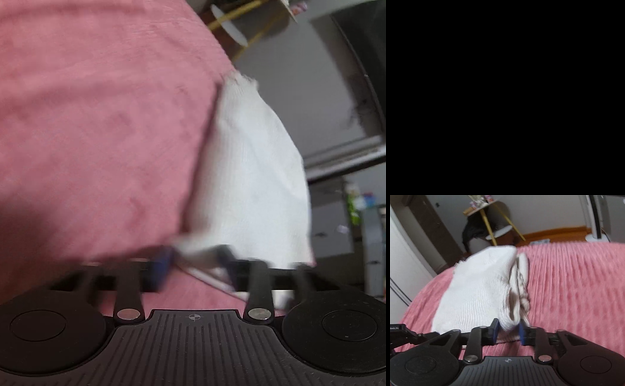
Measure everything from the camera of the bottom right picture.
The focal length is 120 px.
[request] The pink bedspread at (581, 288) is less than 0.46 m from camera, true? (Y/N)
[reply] Y.
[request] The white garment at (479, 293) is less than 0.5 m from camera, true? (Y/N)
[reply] Y.
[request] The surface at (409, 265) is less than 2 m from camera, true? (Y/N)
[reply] Y.
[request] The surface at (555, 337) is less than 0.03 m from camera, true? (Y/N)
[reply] N.
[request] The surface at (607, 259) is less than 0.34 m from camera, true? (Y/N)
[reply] Y.
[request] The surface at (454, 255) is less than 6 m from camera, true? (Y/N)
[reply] Y.
